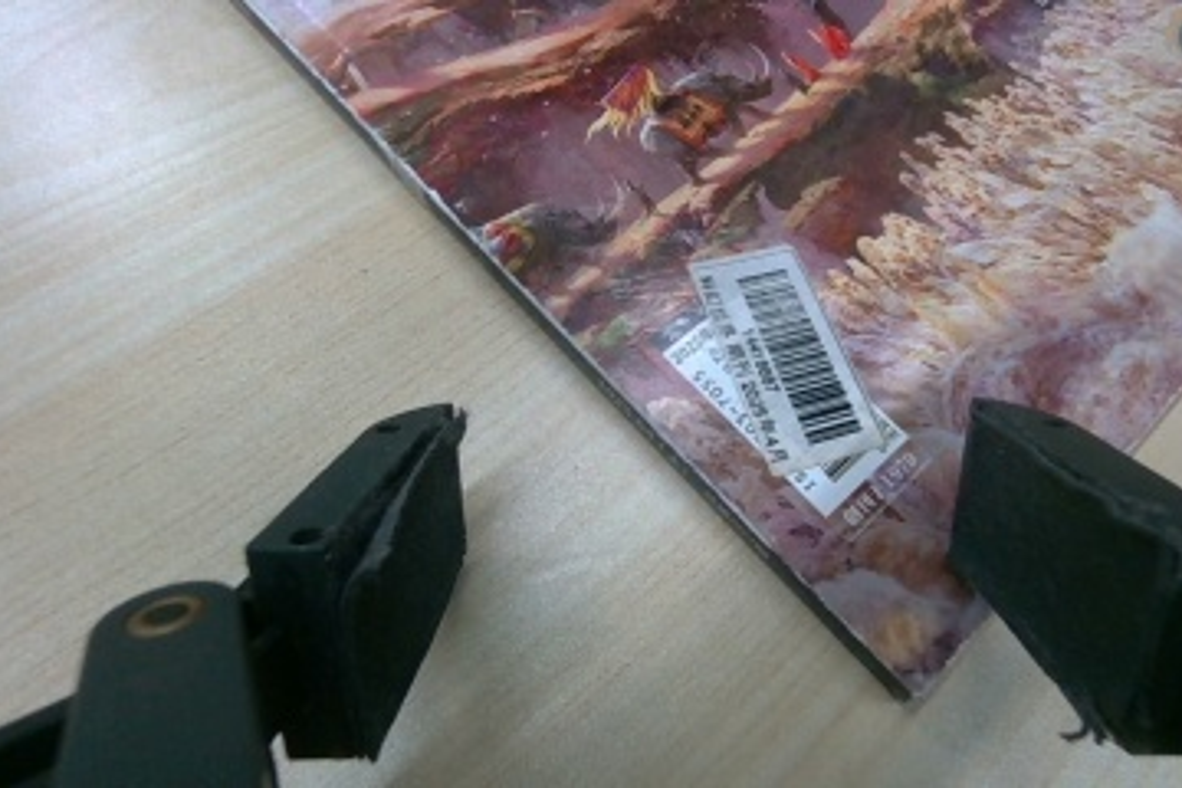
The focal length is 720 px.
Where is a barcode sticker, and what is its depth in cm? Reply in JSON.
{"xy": [815, 425], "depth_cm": 11.0}
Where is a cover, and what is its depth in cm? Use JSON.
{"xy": [845, 215], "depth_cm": 12.9}
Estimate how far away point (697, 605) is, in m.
0.102
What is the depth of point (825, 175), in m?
0.133
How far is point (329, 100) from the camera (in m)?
0.142
